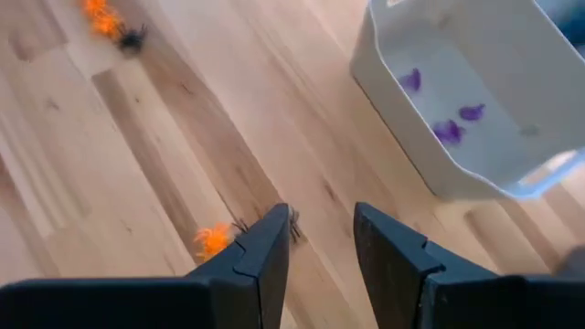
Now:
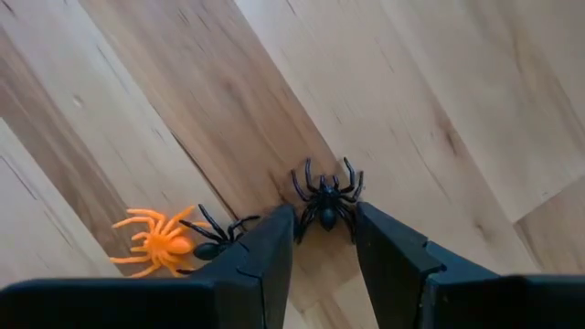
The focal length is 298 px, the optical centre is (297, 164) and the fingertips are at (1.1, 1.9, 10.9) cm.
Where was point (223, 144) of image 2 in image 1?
[237, 195]
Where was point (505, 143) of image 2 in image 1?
[352, 195]
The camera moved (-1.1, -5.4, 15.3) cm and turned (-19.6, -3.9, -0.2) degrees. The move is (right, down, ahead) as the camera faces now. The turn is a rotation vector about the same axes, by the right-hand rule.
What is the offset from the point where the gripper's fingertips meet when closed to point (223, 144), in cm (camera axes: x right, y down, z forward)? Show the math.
Same point in image 1: (237, 195)
Lens distortion: small
With the camera's turn undone = (237, 195) rotated by (19.6, 3.9, 0.2) degrees = (257, 92)
Disparity in y = 92 − 144 = -52 px
Pixels from centre = 92 − 164 = -72 px
Depth = (focal length × move down − pixels from centre × move ahead) / disparity = (298 × (-5.4) − (-72) × 15.3) / (-52) = (-1609.2 − (-1101.6)) / (-52) = -507.6 / (-52) = 9.8 cm
Right of the camera = (x − centre x) × depth / focal length = (223 − 297) × 9.8 / 298 = -2.4 cm
Down from the camera = (y − centre y) × depth / focal length = (144 − 164) × 9.8 / 298 = -0.7 cm
From the fingertips = (right, down, depth) − fingertips = (-2.4, -0.7, 9.8) − (1.1, 1.9, 10.9) = (-3.5, -2.6, -1.1) cm
If I closed now, would that point be between the fingertips? no
